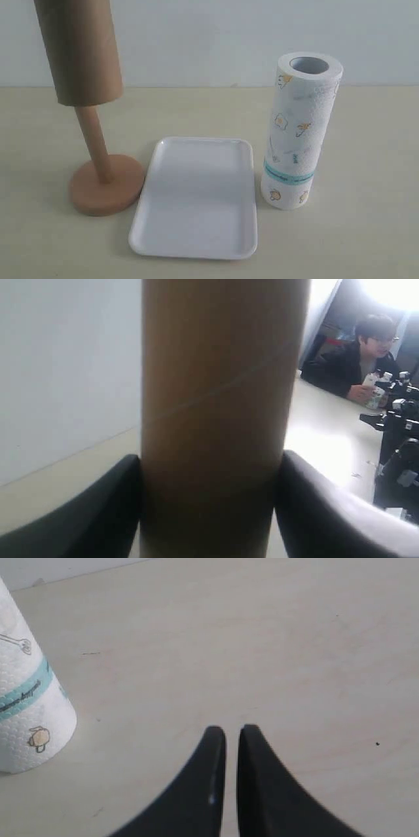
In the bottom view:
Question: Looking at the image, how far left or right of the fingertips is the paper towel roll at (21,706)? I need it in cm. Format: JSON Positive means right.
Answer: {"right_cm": -17.0}

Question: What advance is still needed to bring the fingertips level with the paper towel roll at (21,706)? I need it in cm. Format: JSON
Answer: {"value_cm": 17.9}

